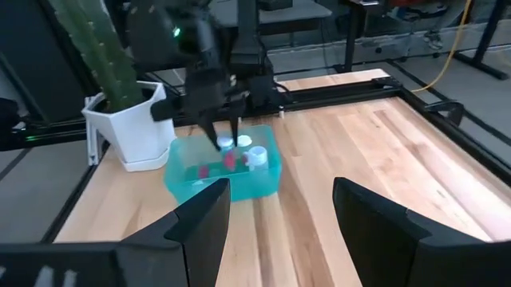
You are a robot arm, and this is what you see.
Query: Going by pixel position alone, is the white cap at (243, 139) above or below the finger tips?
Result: In the frame, the white cap at (243, 139) is above the finger tips.
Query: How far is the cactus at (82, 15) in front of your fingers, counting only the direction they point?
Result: Approx. 32.6 cm.
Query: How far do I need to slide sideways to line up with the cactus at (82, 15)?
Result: Close to 27.6 cm to the left.
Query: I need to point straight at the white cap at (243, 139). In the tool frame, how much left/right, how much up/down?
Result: It's 4.1 cm to the left and 10.1 cm down.
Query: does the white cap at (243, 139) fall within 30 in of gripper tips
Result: Yes
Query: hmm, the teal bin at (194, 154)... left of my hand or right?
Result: That's left.
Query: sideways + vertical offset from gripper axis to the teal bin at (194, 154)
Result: The alignment correction needed for the teal bin at (194, 154) in gripper coordinates is 13.5 cm to the left and 13.2 cm down.
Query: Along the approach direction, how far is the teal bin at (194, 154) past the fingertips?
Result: Roughly 34.7 cm.
